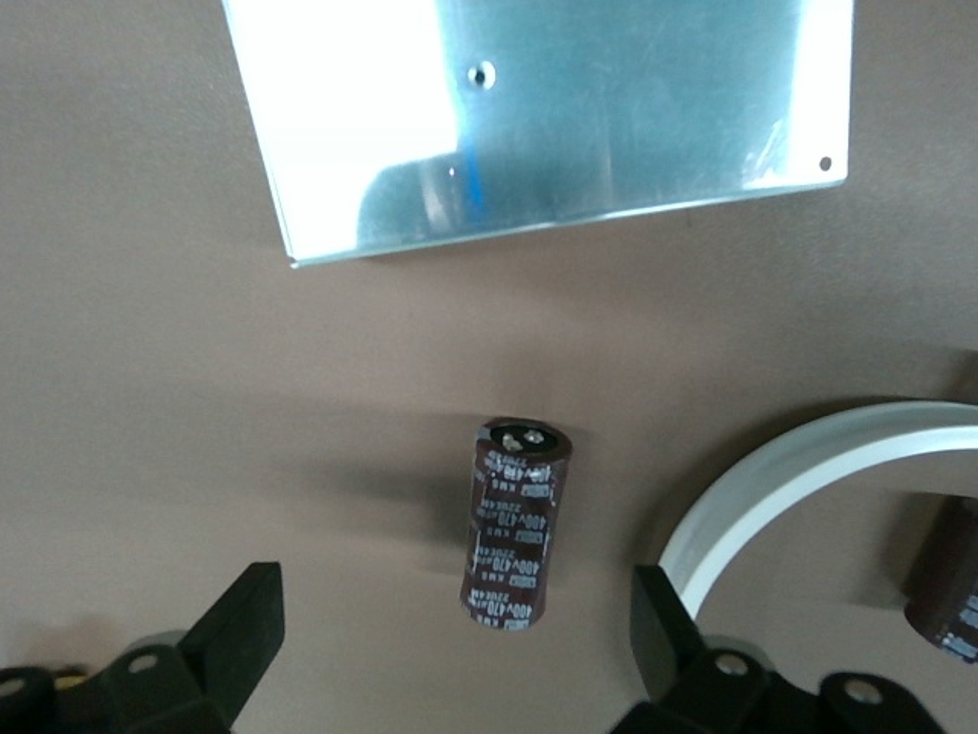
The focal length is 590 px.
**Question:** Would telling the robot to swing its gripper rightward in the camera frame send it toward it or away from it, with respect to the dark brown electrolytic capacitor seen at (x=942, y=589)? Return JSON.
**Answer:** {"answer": "toward it"}

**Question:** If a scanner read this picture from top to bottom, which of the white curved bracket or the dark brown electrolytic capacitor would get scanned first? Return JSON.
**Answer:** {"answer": "the white curved bracket"}

